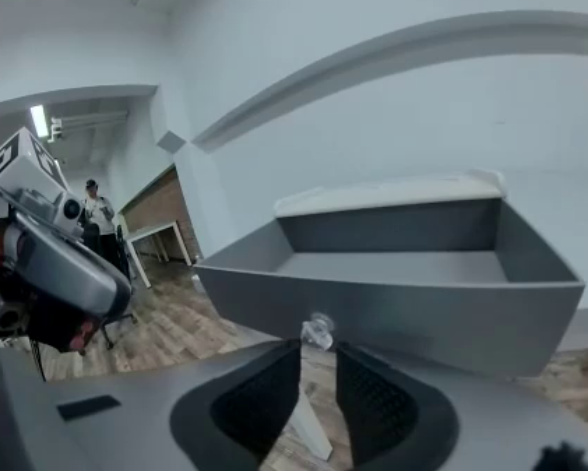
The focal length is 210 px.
- extra depth of the surface at [125, 215] over the surface at [277, 84] (meters): 3.57
- extra depth of the surface at [172, 352] over the surface at [465, 125] (meters): 0.50
- extra depth of the surface at [229, 165] over the surface at [215, 55] (meters): 0.50
- the surface at [229, 165] distance from the surface at [125, 215] (meters): 4.75
- the surface at [233, 194] depth estimate (meters): 1.89
- the surface at [465, 125]–the surface at [172, 352] distance (meters): 2.15
